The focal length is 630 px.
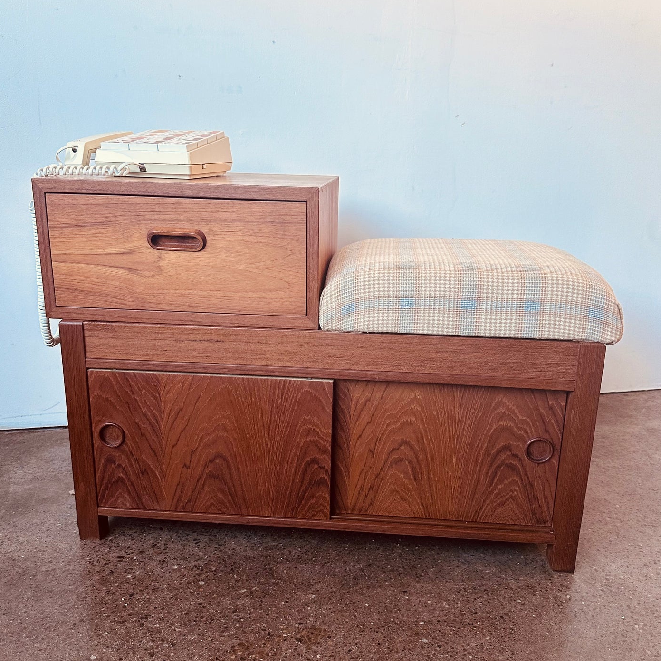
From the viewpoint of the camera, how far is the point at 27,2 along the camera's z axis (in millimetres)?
1403

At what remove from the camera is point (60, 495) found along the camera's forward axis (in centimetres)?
134

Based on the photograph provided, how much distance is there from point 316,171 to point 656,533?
3.56 feet

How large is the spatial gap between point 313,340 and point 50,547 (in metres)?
0.63

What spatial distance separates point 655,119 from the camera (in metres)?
1.64

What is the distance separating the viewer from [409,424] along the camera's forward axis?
1.07m

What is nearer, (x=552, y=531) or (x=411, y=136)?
(x=552, y=531)

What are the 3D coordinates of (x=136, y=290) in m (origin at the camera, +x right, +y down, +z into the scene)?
(-0.32, -0.07, 1.05)

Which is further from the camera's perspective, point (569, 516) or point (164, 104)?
point (164, 104)

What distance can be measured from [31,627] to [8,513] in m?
0.37

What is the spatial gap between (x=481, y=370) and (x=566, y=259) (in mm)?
240

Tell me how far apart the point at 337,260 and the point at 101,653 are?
27.9 inches

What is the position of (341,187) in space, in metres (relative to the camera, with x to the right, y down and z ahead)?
(0.03, -0.35, 1.56)

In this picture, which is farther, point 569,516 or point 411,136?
point 411,136

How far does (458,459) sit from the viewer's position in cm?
107

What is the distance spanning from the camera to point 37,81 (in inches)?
56.9

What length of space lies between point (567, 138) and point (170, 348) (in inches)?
45.2

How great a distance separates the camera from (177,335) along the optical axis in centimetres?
105

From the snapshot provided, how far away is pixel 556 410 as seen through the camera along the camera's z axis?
40.9 inches

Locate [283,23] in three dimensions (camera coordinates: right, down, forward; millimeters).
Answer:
(-107, -705, 1443)

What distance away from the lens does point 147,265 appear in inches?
40.6
